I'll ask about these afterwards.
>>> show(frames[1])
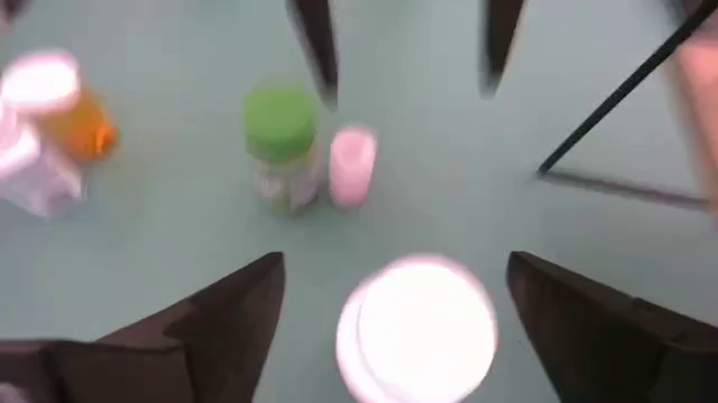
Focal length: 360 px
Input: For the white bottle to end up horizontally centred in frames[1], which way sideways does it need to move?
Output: right
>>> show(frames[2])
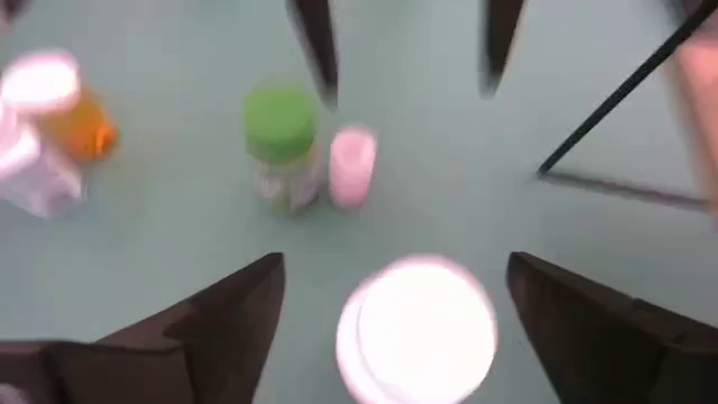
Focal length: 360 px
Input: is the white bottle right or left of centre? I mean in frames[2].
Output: left
